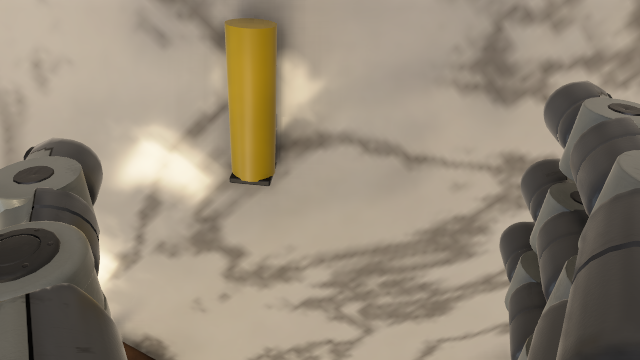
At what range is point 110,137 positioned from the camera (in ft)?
0.827

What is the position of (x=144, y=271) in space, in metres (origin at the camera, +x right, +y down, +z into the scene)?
(-0.131, 0.068, 0.309)

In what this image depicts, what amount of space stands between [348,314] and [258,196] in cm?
13.2

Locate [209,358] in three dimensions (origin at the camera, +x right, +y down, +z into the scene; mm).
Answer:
(-97, 157, 363)

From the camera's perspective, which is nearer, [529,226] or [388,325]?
[529,226]

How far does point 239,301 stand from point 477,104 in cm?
22.6

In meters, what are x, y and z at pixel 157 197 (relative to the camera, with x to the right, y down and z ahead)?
(-0.108, 0.012, 0.275)

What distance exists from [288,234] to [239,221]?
0.116 feet

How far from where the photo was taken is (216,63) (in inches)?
9.05

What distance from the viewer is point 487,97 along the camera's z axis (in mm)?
242

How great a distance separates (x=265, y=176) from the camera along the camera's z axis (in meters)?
0.241

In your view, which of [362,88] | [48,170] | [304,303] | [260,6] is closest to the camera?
[48,170]

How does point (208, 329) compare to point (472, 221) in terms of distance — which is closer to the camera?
point (472, 221)

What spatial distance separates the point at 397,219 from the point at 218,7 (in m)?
0.174

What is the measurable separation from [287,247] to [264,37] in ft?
0.504

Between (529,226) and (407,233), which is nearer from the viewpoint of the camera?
(529,226)

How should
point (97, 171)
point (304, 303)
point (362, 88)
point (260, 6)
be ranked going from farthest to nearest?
point (304, 303) → point (362, 88) → point (260, 6) → point (97, 171)

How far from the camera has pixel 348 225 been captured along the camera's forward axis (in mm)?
289

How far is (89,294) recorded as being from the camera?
99mm

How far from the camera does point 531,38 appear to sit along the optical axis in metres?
0.225

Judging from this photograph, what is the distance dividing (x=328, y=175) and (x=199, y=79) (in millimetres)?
97

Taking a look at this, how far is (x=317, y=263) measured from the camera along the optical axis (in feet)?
1.008

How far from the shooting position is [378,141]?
0.840 ft
